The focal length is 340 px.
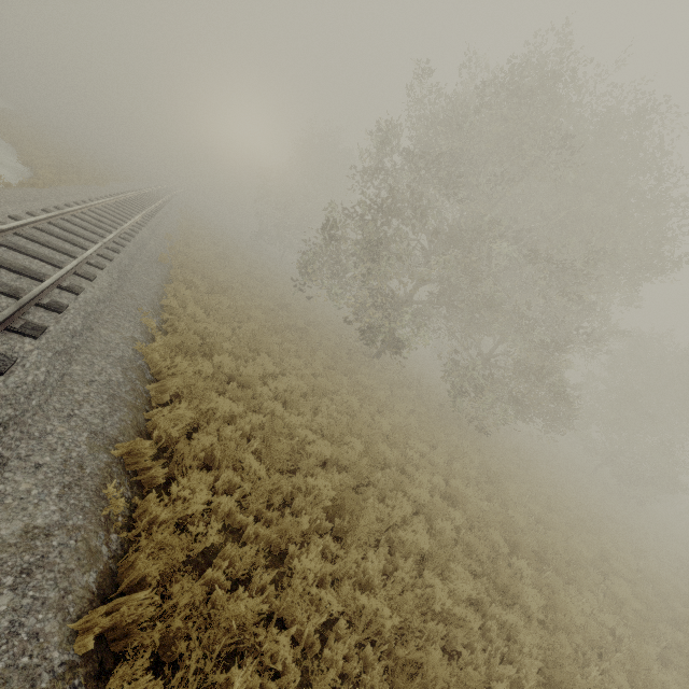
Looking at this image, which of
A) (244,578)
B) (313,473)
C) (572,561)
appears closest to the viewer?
(244,578)

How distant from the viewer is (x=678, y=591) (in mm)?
12125

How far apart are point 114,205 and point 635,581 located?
28.4 metres

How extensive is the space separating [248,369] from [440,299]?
1319 cm

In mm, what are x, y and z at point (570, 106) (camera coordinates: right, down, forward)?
(9565, -10112, 14609)

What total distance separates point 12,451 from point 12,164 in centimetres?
2238

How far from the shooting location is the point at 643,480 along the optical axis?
22.7m

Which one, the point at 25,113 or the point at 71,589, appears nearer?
the point at 71,589

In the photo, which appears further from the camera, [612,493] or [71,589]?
[612,493]

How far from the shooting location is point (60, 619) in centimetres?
290

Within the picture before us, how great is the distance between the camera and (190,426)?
6371 millimetres

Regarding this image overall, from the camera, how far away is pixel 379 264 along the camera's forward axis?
50.0 ft

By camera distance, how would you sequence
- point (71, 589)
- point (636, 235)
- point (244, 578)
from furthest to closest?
point (636, 235), point (244, 578), point (71, 589)

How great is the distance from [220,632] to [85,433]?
9.98 feet

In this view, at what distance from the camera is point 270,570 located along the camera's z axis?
4949mm

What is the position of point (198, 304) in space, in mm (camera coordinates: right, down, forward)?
(-5452, -1509, 12875)

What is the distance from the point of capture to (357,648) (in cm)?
461

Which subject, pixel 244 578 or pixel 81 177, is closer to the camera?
pixel 244 578

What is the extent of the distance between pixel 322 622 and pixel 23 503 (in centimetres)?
369

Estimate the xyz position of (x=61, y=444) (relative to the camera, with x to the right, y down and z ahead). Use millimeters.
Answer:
(-3534, 1245, 4309)

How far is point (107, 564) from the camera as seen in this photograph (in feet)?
11.9
